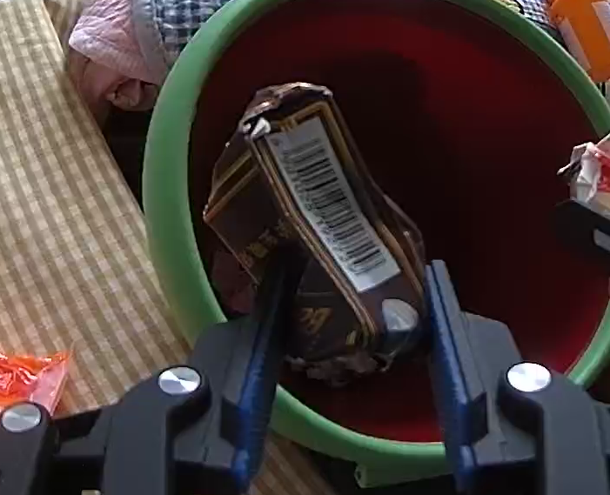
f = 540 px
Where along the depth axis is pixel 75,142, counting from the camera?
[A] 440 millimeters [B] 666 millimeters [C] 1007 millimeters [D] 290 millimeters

D

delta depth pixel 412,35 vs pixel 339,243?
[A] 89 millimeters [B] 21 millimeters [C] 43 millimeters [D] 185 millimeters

D

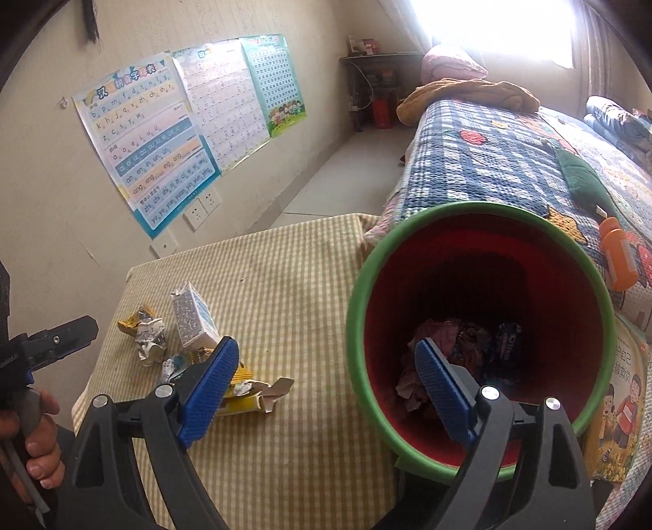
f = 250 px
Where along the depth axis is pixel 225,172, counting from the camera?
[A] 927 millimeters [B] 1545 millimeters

A

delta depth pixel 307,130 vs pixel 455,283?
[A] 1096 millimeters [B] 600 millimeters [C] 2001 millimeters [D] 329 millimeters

A

